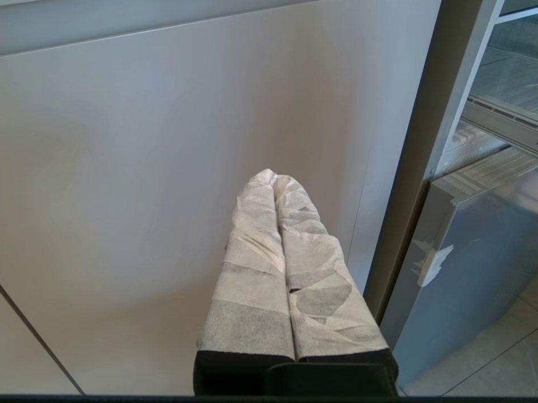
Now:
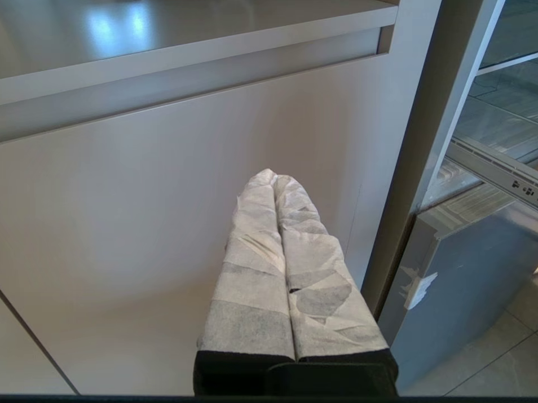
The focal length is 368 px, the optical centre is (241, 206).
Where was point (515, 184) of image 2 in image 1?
out of view
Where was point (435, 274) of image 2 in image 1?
[451, 246]
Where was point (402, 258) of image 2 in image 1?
[415, 231]
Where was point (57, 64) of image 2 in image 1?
out of view
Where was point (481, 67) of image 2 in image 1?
[501, 14]
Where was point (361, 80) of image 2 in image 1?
[373, 17]
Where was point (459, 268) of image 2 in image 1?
[476, 241]
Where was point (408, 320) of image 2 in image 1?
[420, 300]
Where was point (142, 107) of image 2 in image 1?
[125, 29]
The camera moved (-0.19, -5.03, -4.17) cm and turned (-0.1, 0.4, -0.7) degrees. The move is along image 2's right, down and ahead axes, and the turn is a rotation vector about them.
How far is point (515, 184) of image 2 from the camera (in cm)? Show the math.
In image 1: out of view, so can't triangulate
Estimated depth ≈ 52.2 cm
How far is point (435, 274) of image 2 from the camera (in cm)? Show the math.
In image 1: (451, 246)
Lens distortion: small
With the camera's turn undone = (451, 246) rotated by (0.1, -0.4, 0.7) degrees = (447, 248)
Disparity in y = 248 − 274 = -26 px
Pixels from centre = 248 − 206 = 42 px
Depth = (focal length × move down − pixels from centre × move ahead) ÷ disparity = (368 × (-5.03) − 42 × (-4.17)) ÷ (-26) = (-1851.04 − (-175.14)) ÷ (-26) = -1675.9 ÷ (-26) = 64.5 cm
